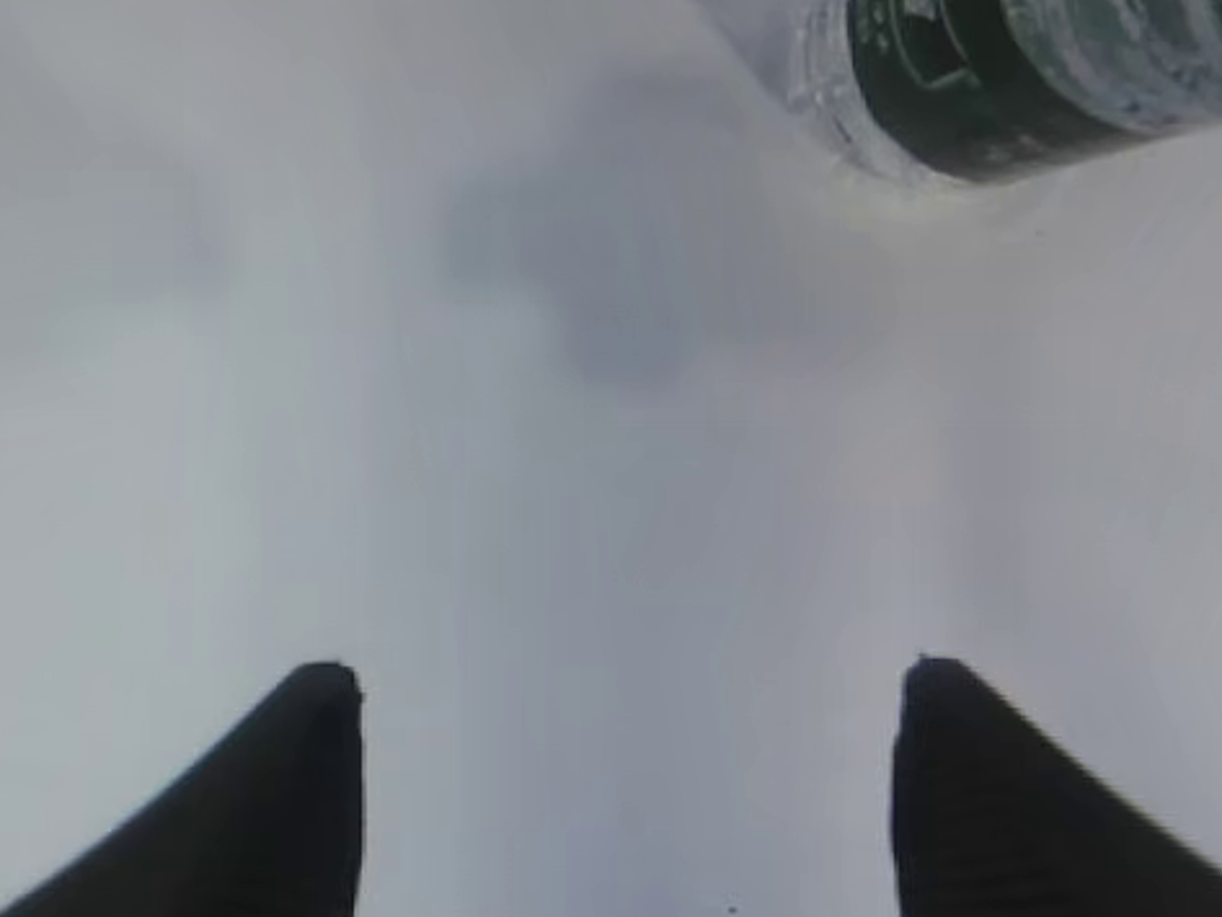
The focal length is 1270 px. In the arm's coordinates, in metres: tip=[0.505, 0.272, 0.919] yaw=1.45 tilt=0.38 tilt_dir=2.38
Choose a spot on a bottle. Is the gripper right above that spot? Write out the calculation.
Bottle: pixel (1068, 1)
Where the gripper would land: (458, 528)
Offset right in the image ≈ 0.076 m
Offset up in the image ≈ 0.087 m
Image right, in the arm's axes = (cos(yaw), sin(yaw)) = (cos(1.45), sin(1.45)) = (0.121, 0.993)
Image up, in the arm's axes = (-sin(yaw), cos(yaw)) = (-0.993, 0.121)
Move = offset right * image right + offset up * image up = 0.076 * (0.121, 0.993) + 0.087 * (-0.993, 0.121) = (-0.077, 0.086) m
Target = tip + move = (0.505, 0.272) + (-0.077, 0.086) = (0.428, 0.358) m
Distance to move = sqrt((-0.077)^2 + 0.086^2) = 0.115 m
Lined up (within 0.02 m)? 0.115 >= 0.02, so no
